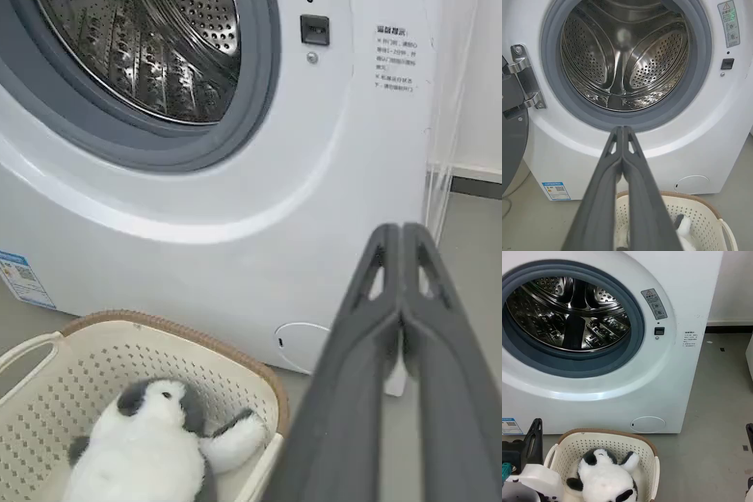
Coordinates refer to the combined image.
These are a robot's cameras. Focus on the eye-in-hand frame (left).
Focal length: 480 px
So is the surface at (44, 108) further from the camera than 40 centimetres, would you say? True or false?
true
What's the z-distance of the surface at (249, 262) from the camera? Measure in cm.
54.5
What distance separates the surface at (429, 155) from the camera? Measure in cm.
36.4
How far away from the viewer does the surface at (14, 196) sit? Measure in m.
0.660
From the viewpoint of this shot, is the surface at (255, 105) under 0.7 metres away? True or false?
true
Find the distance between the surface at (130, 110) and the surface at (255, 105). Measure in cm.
23.7
